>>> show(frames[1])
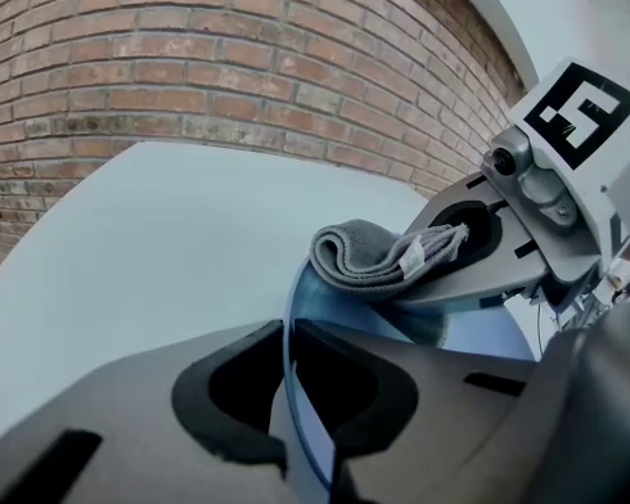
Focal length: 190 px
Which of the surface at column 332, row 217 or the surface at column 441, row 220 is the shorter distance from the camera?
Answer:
the surface at column 441, row 220
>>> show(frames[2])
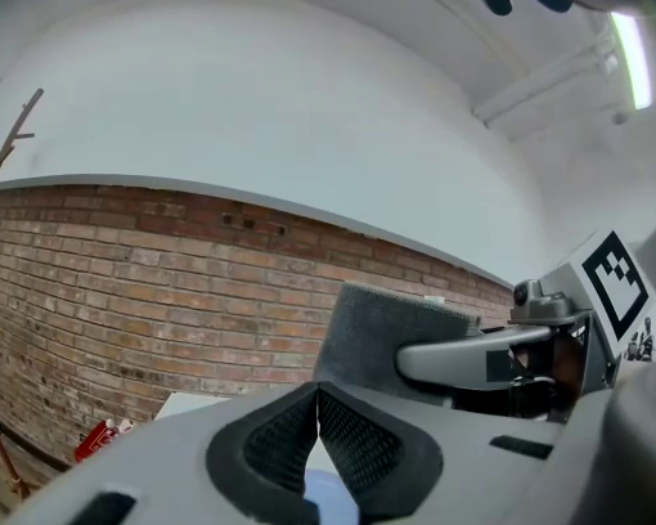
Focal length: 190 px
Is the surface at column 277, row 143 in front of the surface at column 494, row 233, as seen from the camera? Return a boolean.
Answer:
true
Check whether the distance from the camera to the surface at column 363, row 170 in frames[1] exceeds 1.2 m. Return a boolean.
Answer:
false
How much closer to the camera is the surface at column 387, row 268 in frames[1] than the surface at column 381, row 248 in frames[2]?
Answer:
0.742 m
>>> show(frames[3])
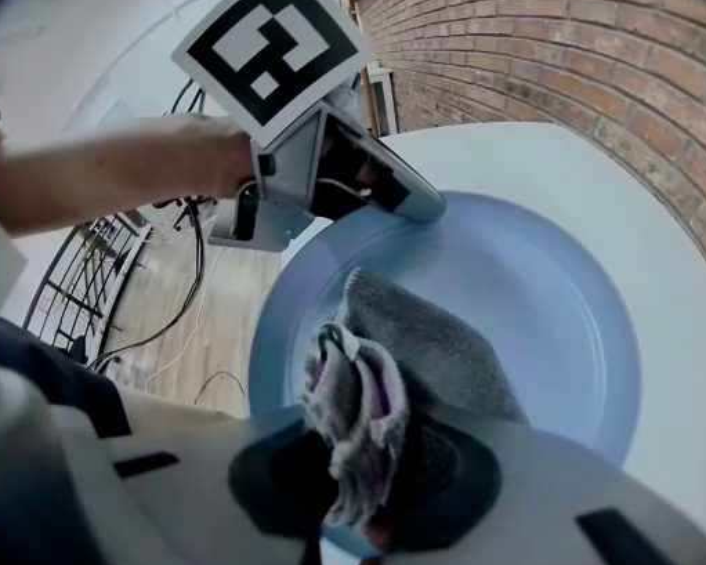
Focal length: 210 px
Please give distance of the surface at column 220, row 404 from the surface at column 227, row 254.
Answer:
1.098 m
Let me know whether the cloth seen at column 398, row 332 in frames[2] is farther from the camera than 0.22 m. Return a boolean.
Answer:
false
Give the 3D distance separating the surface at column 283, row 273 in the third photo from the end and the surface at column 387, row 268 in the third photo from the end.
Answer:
0.098 m
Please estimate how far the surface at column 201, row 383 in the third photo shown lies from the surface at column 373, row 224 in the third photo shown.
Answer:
1.468 m
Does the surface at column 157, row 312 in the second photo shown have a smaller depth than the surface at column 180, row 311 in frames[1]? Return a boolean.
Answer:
false
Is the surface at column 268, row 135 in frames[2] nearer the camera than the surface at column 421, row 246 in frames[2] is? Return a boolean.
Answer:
true
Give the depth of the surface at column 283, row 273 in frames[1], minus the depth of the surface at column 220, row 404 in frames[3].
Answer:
-0.789 m
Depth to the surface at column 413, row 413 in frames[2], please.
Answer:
0.063 m
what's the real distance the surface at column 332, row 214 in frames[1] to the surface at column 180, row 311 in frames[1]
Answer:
0.239 m
